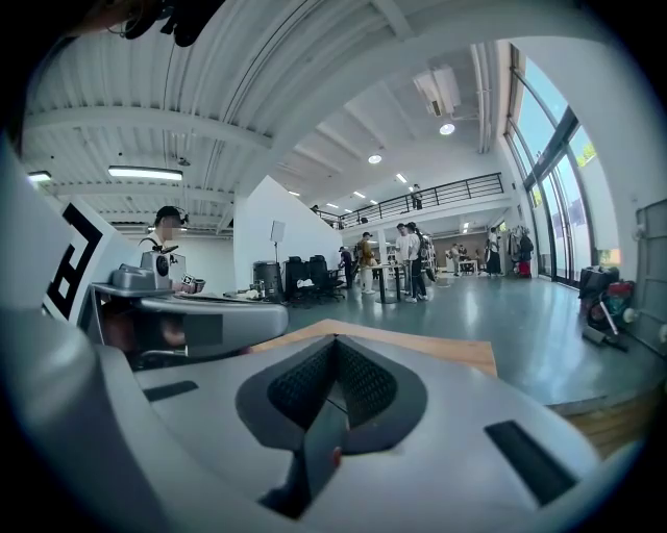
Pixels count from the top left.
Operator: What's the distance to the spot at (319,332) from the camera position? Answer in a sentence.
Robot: The spot at (319,332) is at a depth of 90.9 cm.
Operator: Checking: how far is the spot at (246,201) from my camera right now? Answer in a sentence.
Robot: The camera sees the spot at (246,201) at a depth of 307.8 cm.
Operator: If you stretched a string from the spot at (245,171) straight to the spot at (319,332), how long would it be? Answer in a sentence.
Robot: A string stretched from the spot at (245,171) to the spot at (319,332) would measure 295.9 cm.
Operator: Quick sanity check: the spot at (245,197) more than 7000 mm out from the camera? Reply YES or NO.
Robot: NO.
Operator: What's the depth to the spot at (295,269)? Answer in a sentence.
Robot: The spot at (295,269) sits 376.0 cm from the camera.
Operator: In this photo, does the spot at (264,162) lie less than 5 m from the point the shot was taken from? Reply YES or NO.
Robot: YES.
